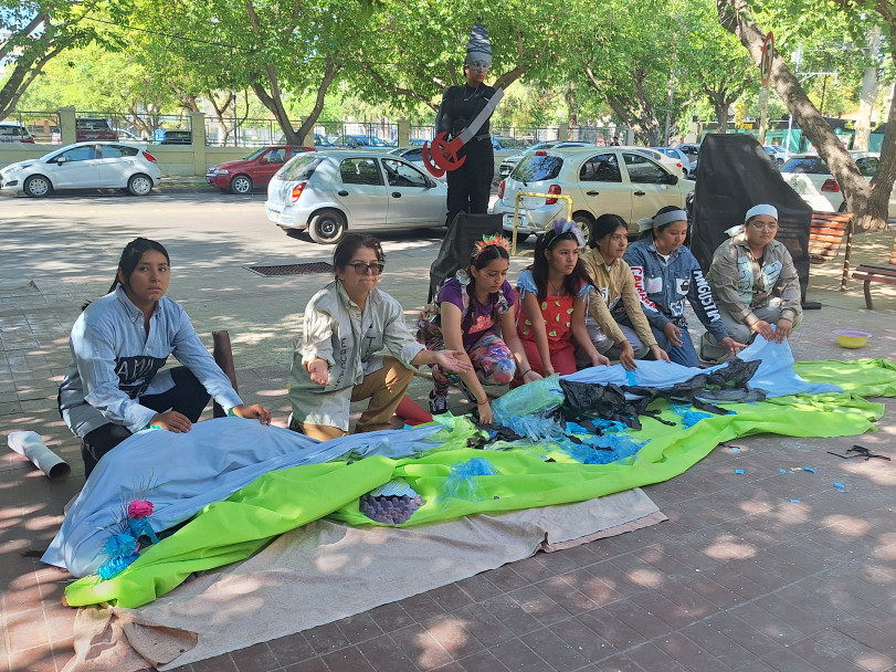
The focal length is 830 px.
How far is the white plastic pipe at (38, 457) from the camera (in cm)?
428.5
